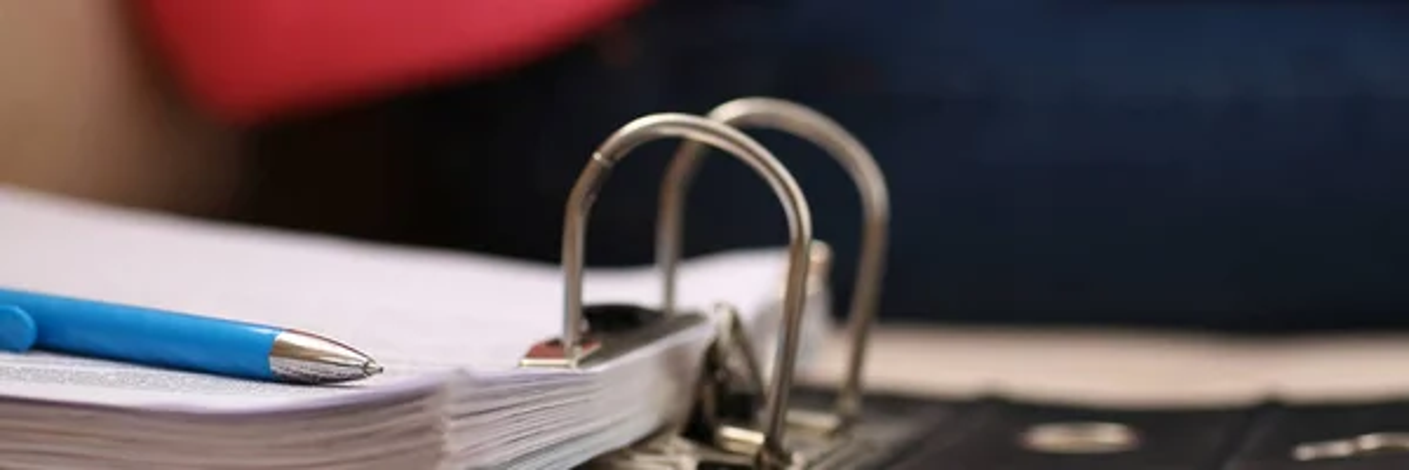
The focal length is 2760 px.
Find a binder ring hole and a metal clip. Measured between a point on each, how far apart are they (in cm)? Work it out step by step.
Binder ring hole: at (1081, 438), depth ~ 55.5 cm
Metal clip: at (870, 233), depth ~ 57.7 cm
Offset across the image ~ 5.8 cm
Depth offset = 57.7 - 55.5 = 2.2 cm
Straight-line distance = sqrt(offset across the image**2 + depth offset**2) = sqrt(5.8**2 + 2.2**2) = 6.2 cm
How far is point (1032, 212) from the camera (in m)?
0.692
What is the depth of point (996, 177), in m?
0.690
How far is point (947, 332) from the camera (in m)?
0.706
